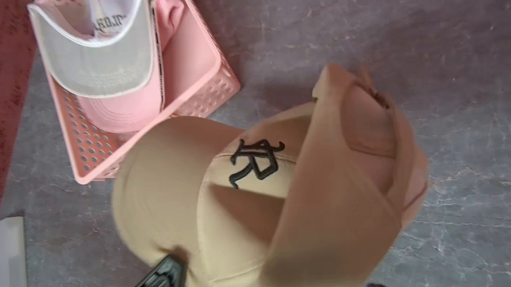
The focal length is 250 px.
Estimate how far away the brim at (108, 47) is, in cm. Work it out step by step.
Physical size ≈ 18.0 cm
Endpoints: (41, 53), (156, 43)
Size in pixels = sqrt((156 - 41)^2 + (53 - 43)^2) = 115 px
Distance from the camera = focal length * physical size / size in pixels = 250 * 18.0 / 115 = 39.1 cm
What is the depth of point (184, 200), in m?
0.17
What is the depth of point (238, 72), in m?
0.37
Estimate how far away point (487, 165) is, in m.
0.25
